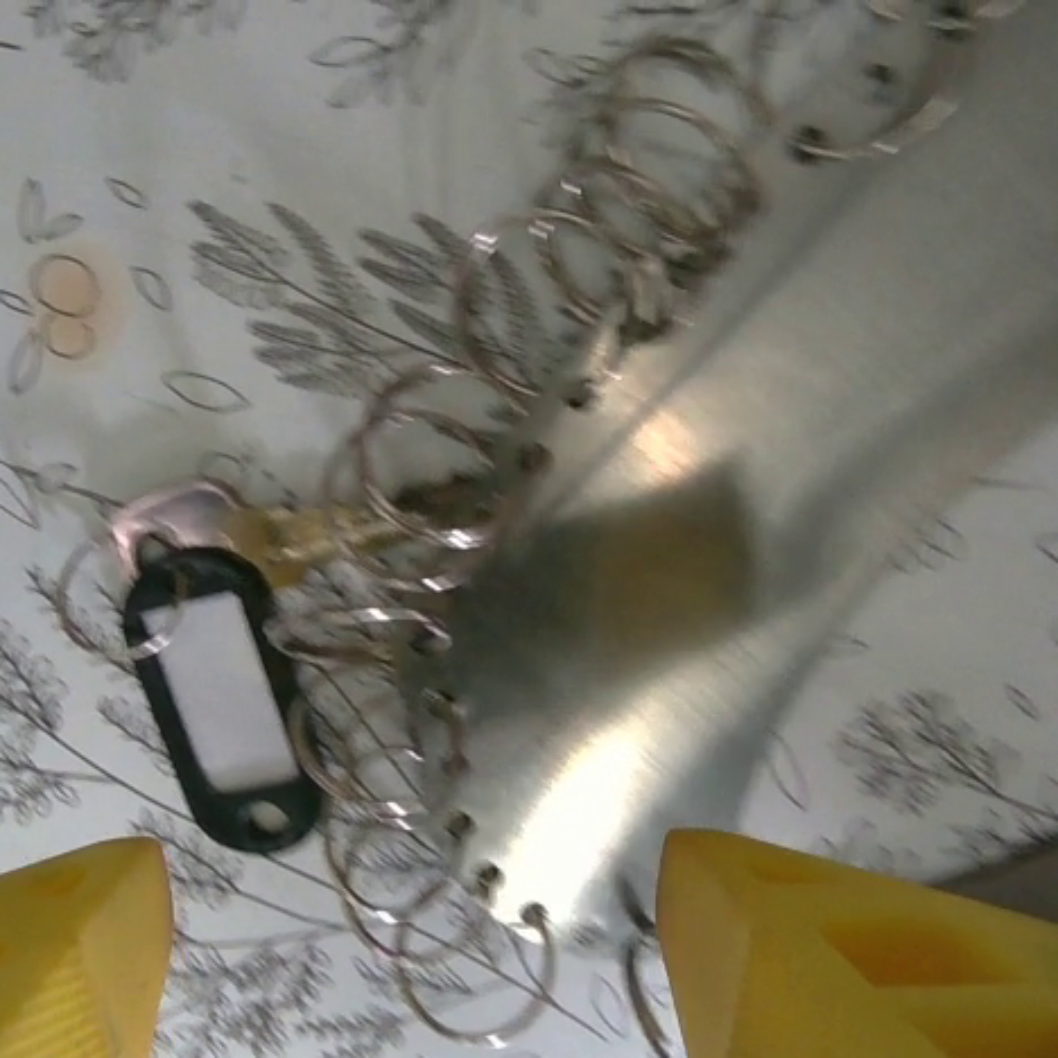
Query: How wide does the black tag at [213, 588] measure, in inches? Just the number.
Result: 0.8
Query: the depth at the black tag at [213, 588], in inches? Just the number.
Result: 4.8
Query: Estimate the actual length of the black tag at [213, 588]. Measure in inches. Just the number.
Result: 1.9
